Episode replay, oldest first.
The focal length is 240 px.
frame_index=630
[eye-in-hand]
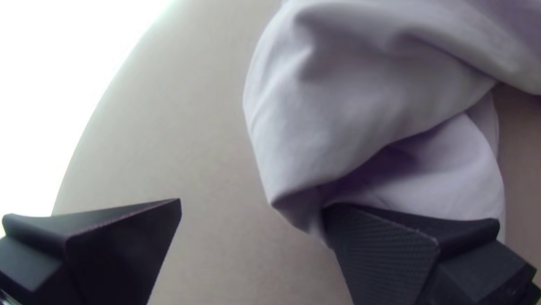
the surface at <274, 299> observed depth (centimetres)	13.1
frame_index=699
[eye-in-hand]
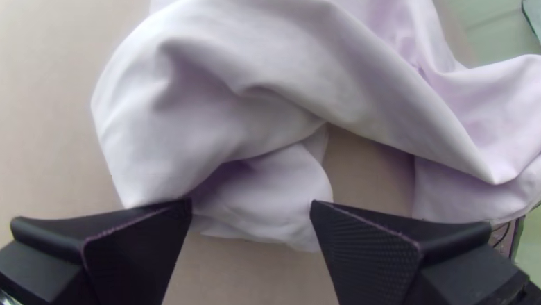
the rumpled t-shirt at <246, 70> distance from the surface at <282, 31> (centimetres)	3.0
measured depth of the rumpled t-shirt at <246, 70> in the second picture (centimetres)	8.9
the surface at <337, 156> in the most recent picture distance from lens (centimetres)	19.5
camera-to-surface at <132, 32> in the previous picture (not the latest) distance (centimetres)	29.1
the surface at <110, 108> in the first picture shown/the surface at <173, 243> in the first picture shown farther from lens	surface at <110, 108> in the first picture shown
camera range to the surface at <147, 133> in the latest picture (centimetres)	8.0
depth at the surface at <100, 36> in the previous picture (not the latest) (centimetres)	32.8
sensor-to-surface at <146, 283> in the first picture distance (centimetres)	7.2
